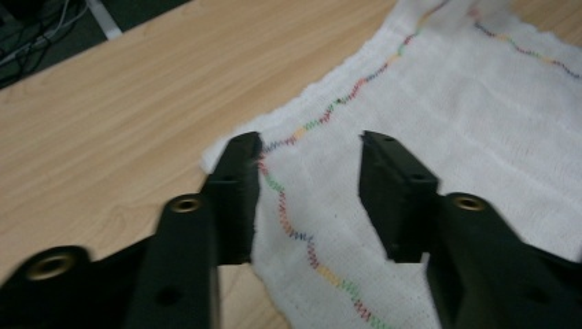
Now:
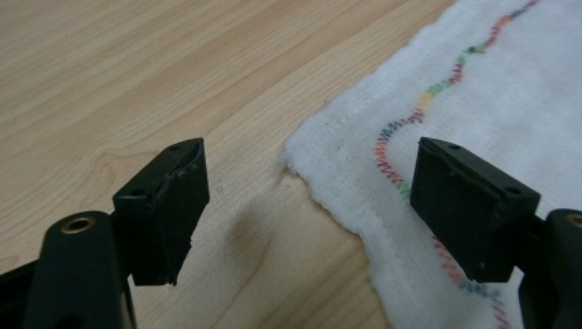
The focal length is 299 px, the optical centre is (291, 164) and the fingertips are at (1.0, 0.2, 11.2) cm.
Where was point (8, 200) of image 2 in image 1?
[43, 243]
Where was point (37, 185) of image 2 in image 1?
[66, 231]
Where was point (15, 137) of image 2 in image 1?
[49, 194]
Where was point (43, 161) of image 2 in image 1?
[70, 212]
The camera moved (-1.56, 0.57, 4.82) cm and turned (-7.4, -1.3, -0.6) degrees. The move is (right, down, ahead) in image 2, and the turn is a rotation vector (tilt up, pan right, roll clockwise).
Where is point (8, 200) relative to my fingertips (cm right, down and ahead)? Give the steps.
Same point in image 1: (43, 243)
Lens distortion: small
With the camera's turn undone = (43, 243) rotated by (7.4, 1.3, 0.6) degrees = (59, 199)
Disparity in x = 59 − 8 = 51 px
Pixels from centre = 59 − 291 = -232 px
Depth = (focal length × move right − pixels from centre × move ahead) ÷ disparity = (299 × (-1.56) − (-232) × 4.82) ÷ 51 = (-466.44 − (-1118.24)) ÷ 51 = 651.8 ÷ 51 = 12.8 cm
Right of the camera = (x − centre x) × depth ÷ focal length = (8 − 291) × 12.8 ÷ 299 = -12.1 cm
Down from the camera = (y − centre y) × depth ÷ focal length = (200 − 164) × 12.8 ÷ 299 = 1.5 cm
Offset = (right, down, depth) − fingertips = (-12.1, 1.5, 12.8) − (1.0, 0.2, 11.2) = (-13.1, 1.3, 1.6) cm
Is that point where the fingertips would close? no
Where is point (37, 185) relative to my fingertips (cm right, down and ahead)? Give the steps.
Same point in image 1: (66, 231)
Lens distortion: small
With the camera's turn undone = (66, 231) rotated by (7.4, 1.3, 0.6) degrees = (80, 188)
Disparity in x = 80 − 37 = 43 px
Pixels from centre = 80 − 291 = -211 px
Depth = (focal length × move right − pixels from centre × move ahead) ÷ disparity = (299 × (-1.56) − (-211) × 4.82) ÷ 43 = (-466.44 − (-1017.02)) ÷ 43 = 550.58 ÷ 43 = 12.8 cm
Right of the camera = (x − centre x) × depth ÷ focal length = (37 − 291) × 12.8 ÷ 299 = -10.9 cm
Down from the camera = (y − centre y) × depth ÷ focal length = (185 − 164) × 12.8 ÷ 299 = 0.9 cm
Offset = (right, down, depth) − fingertips = (-10.9, 0.9, 12.8) − (1.0, 0.2, 11.2) = (-11.9, 0.7, 1.6) cm
Is that point where the fingertips would close? no
